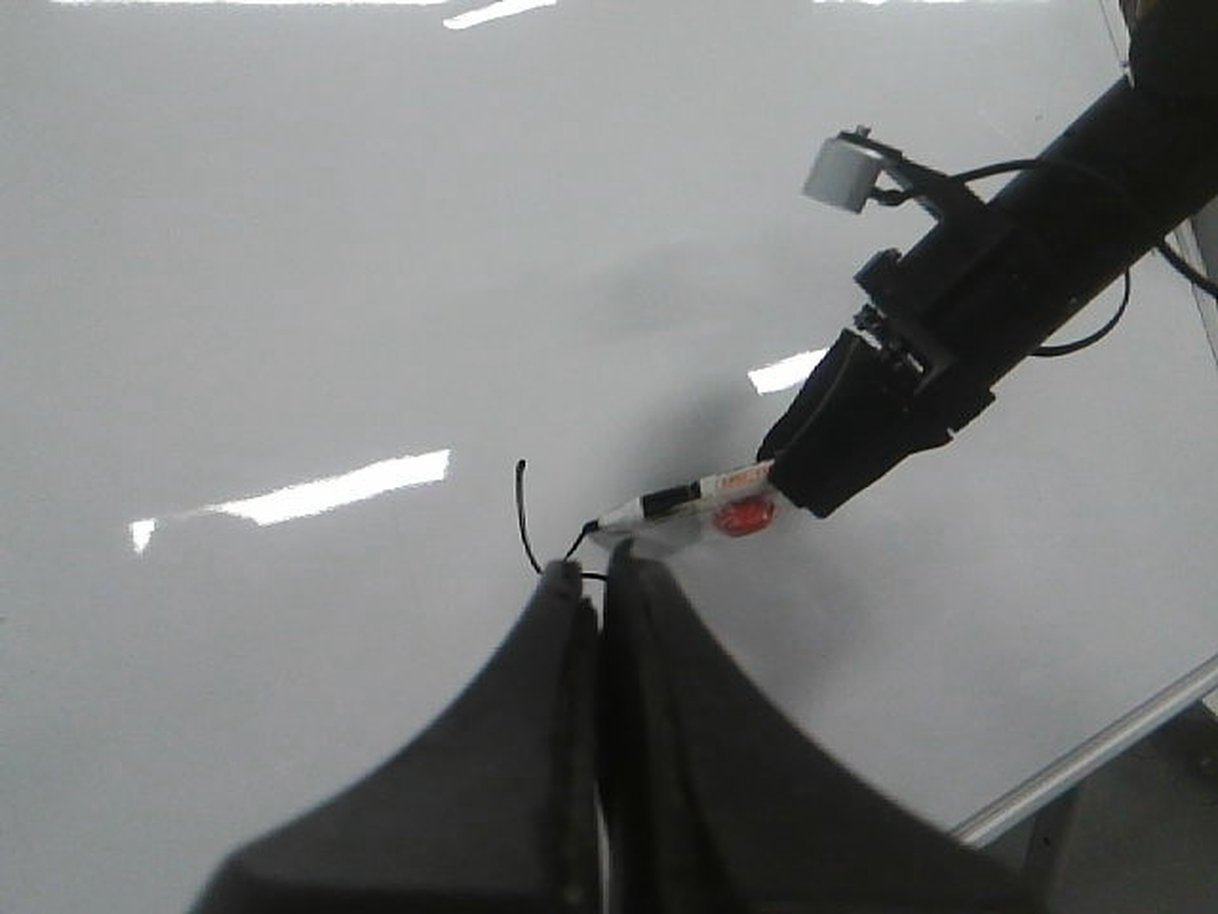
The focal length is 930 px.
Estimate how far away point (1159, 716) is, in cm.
59.4
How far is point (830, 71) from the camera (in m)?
0.57
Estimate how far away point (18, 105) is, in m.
0.35
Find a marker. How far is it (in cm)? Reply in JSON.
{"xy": [716, 490], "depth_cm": 41.6}
